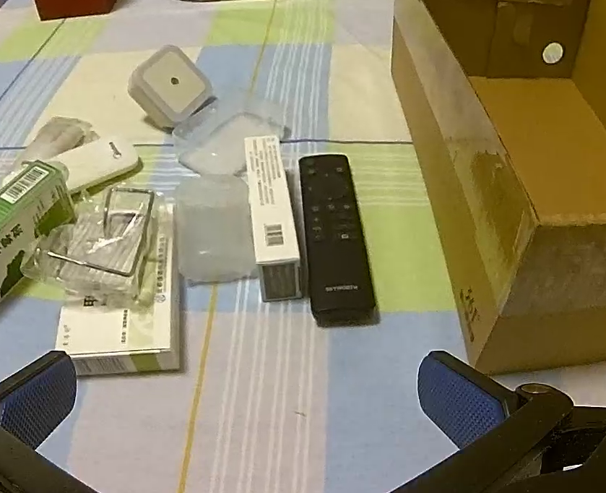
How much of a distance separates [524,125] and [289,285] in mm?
290

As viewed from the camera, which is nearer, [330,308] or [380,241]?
[330,308]

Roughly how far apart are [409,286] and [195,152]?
215 millimetres

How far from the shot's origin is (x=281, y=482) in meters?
0.269

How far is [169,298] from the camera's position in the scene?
318 millimetres

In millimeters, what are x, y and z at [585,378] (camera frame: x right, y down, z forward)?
(180, 83, 302)

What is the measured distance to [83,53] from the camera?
1.876 feet

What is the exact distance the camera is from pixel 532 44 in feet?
1.614

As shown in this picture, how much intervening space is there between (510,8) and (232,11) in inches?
13.41

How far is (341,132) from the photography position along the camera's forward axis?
464 mm

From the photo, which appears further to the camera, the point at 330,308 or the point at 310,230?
the point at 310,230

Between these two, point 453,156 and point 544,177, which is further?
point 544,177

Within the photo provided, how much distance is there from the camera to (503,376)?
0.305 meters

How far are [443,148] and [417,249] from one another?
2.87 inches

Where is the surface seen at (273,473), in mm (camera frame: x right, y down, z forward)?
(-14, 121, 272)

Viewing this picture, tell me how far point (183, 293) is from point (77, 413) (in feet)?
0.350

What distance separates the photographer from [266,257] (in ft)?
1.055

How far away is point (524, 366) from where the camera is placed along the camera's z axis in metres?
0.299

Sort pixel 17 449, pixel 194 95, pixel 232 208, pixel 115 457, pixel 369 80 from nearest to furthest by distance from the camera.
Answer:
pixel 17 449, pixel 115 457, pixel 232 208, pixel 194 95, pixel 369 80

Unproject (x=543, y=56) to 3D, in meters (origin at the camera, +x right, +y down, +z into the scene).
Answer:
(0.256, -0.193, 0.502)

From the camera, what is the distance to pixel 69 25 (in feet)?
2.051

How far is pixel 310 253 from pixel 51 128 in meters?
0.274

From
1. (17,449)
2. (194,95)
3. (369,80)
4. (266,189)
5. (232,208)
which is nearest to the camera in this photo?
(17,449)
